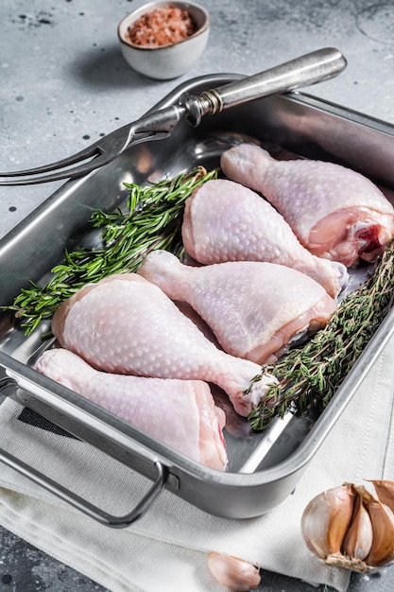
Prompt: Work out how far the fork handle near <266, 83> is from the camera's viewpoint.
Response: 831 millimetres

Prompt: length the fork handle near <266, 83> please
Response: 120 millimetres

Prompt: Looking at this photo, what's the depth of the raw chicken drumstick near <150, 339>?
Response: 715 millimetres

